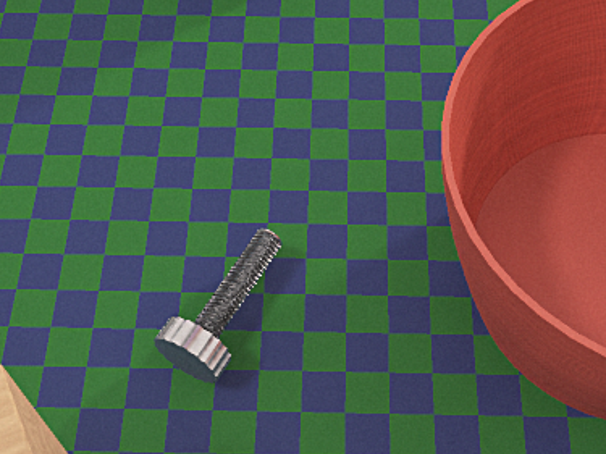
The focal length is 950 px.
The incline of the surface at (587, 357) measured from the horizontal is 83°.
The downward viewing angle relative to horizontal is 58°.
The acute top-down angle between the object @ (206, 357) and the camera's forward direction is 32°.
